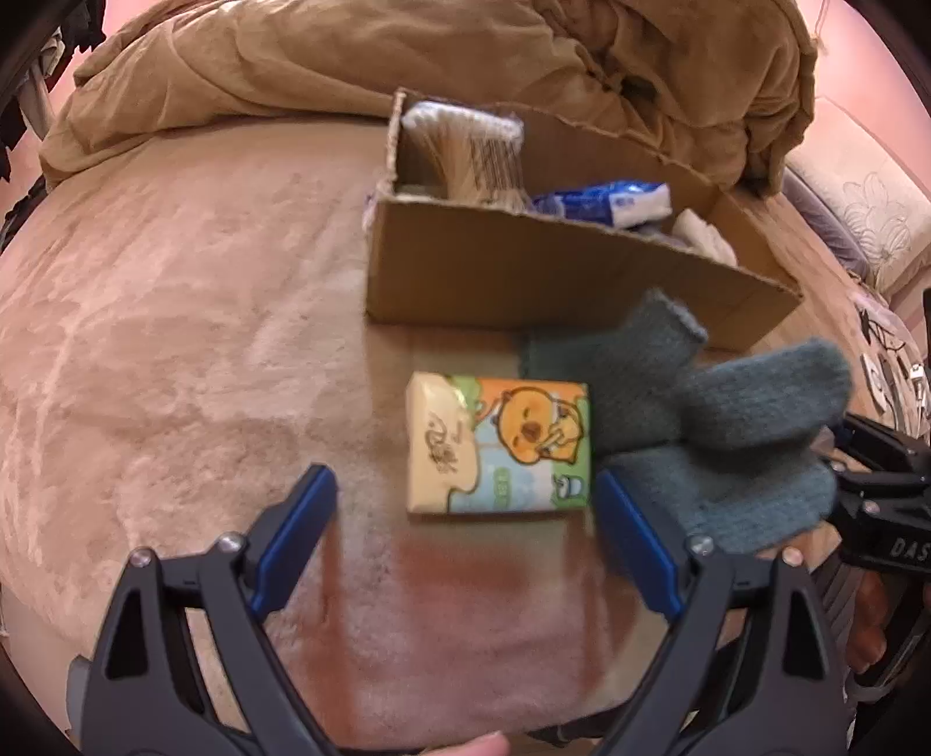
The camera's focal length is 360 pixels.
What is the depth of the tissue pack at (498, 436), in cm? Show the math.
Real size ≈ 4.4 cm
Opposite edges: (498, 379), (498, 512)
Size in pixels = 512 - 379 = 133 px
Distance = focal length * real size / size in pixels = 360 * 4.4 / 133 = 11.9 cm
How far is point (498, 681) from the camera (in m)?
0.10
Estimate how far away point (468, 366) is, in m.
0.15
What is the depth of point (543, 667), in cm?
10.4
